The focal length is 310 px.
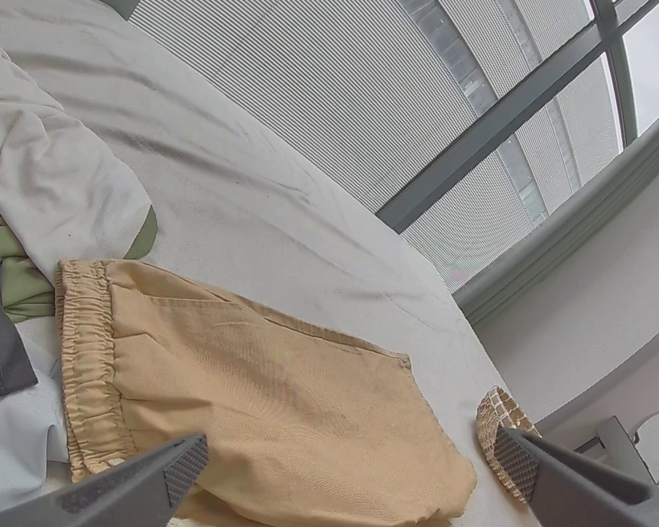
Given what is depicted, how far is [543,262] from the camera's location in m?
1.710

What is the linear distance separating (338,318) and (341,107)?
980mm

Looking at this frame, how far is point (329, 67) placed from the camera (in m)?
1.029

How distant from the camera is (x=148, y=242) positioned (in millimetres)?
266

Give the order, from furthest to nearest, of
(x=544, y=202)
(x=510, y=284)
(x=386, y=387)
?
(x=510, y=284) > (x=544, y=202) > (x=386, y=387)

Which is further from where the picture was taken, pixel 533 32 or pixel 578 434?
pixel 578 434

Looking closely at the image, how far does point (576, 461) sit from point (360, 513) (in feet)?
0.502

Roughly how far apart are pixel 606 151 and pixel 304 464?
2286mm

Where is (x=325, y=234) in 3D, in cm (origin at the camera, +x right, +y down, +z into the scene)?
(-0.9, -6.1, 64.1)

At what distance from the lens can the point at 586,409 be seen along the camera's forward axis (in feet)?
5.713

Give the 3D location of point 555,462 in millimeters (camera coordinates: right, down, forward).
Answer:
(56, 49, 56)

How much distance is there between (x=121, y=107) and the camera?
1.218 ft

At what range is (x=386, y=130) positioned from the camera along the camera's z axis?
4.076 feet

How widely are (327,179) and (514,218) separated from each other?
3.845 ft

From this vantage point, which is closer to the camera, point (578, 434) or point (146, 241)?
point (146, 241)

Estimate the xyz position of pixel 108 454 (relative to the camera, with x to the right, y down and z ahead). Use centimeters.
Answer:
(-11.0, 9.1, 11.6)

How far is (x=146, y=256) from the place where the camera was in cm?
26.1

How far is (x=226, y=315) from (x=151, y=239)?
111mm

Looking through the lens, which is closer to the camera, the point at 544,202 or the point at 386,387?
the point at 386,387

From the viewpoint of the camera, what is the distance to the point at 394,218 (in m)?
1.453

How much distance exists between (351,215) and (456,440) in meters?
0.710

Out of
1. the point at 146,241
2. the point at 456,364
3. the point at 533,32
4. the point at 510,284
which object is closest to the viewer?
the point at 146,241

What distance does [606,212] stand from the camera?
61.21 inches
